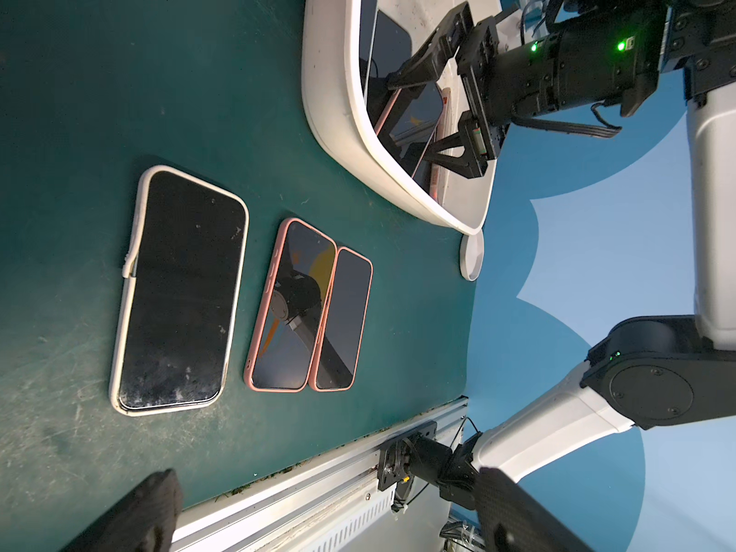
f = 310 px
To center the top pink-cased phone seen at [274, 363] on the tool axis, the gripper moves 5.0 centimeters to the left and 9.4 centimeters down.
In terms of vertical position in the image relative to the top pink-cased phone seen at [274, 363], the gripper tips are further down.
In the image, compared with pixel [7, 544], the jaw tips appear higher.
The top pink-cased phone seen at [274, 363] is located 19.6 centimeters from the end effector's fingertips.
